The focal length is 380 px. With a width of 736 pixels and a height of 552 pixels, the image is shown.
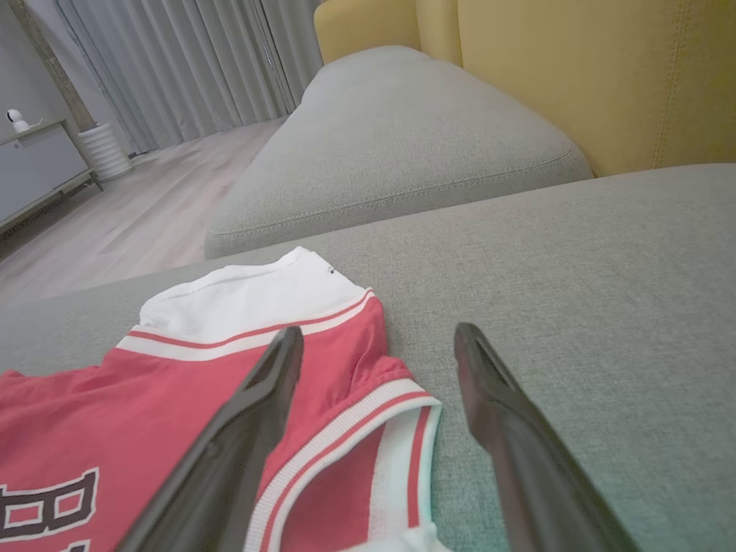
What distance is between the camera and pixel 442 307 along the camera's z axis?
20.7cm

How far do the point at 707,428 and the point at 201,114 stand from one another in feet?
12.957

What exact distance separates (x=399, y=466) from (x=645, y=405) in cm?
9.6

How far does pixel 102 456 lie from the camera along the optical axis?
0.530ft

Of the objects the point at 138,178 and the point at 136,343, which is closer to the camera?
the point at 136,343

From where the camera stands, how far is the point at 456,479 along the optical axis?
0.129 metres

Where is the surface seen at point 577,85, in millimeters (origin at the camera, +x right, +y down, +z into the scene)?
(292, -265, 537)

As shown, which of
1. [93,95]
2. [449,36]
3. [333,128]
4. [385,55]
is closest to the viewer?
[333,128]

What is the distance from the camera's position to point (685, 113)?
0.397m

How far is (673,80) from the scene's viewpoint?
0.391 meters

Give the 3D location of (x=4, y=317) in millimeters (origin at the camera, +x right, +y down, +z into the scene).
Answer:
(-370, 42, 374)

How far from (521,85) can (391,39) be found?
6.349ft

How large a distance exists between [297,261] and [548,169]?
0.357m

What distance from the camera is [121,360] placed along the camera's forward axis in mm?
207

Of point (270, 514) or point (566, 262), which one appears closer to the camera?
point (270, 514)

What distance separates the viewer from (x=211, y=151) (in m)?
2.857

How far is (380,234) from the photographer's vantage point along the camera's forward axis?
31.6cm

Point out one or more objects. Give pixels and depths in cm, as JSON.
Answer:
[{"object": "yellow backrest", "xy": [649, 77], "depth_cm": 40.8}]
